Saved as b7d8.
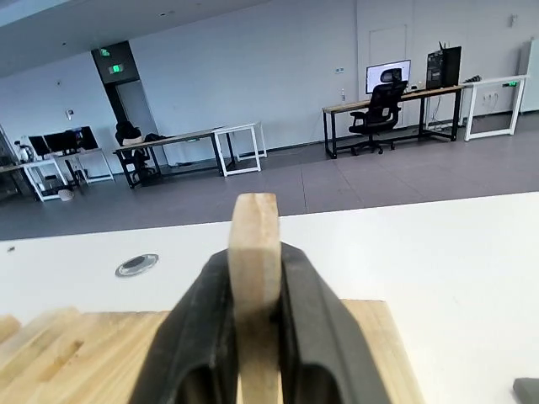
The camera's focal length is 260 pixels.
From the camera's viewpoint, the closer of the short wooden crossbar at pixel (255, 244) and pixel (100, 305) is the short wooden crossbar at pixel (255, 244).
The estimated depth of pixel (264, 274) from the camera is 2.5 in.
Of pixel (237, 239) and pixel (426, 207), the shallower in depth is pixel (237, 239).
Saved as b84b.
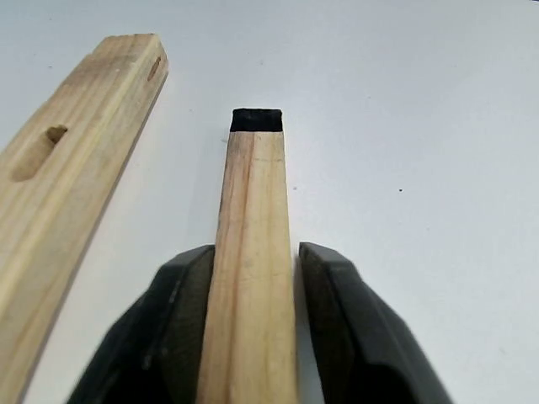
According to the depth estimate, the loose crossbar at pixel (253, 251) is 3.6 in from the camera.
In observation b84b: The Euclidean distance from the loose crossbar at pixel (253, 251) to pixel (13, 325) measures 3.0 in.
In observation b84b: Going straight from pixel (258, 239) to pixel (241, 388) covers 1.8 in.
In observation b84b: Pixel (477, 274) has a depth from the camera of 4.1 in.
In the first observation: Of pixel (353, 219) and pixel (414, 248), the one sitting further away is pixel (353, 219).
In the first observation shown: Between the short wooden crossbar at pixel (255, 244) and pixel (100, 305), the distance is 11.2 in.
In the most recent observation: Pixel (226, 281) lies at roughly 3.4 in from the camera.
